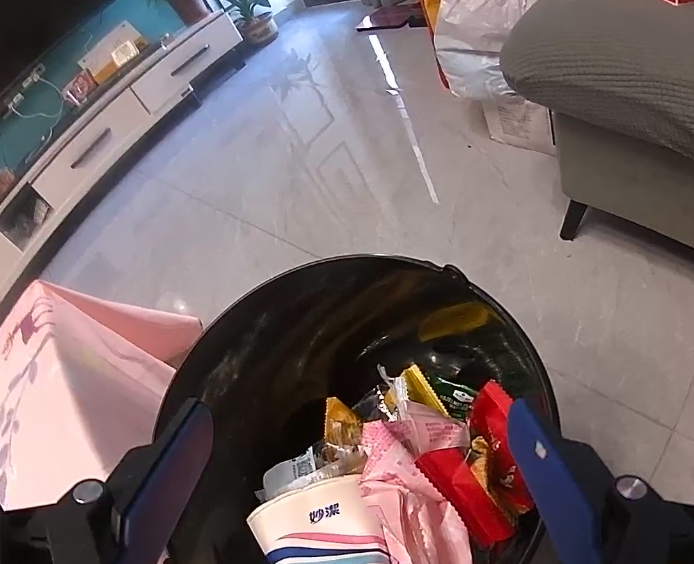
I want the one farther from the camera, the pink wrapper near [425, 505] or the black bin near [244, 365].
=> The black bin
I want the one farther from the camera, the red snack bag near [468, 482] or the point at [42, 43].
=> The point at [42, 43]
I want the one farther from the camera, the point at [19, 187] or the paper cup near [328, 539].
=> The point at [19, 187]
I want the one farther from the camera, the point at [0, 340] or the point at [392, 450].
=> The point at [0, 340]
